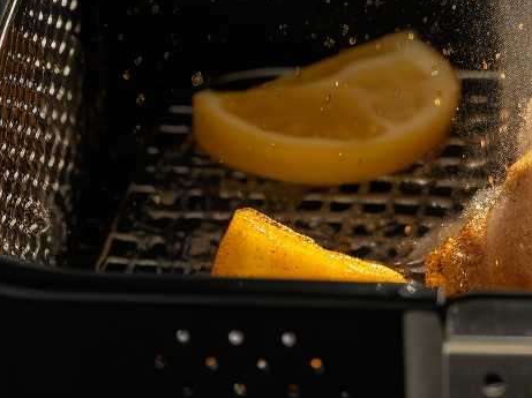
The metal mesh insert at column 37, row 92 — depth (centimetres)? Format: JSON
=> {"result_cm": 56.9}
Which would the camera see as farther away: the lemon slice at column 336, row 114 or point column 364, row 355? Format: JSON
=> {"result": "lemon slice at column 336, row 114"}
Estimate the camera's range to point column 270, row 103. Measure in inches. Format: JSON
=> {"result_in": 24.7}
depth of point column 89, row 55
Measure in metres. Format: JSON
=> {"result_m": 0.605}
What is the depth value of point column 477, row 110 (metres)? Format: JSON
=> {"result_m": 0.635}
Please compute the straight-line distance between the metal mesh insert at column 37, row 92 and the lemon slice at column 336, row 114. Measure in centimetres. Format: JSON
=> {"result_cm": 7.9}
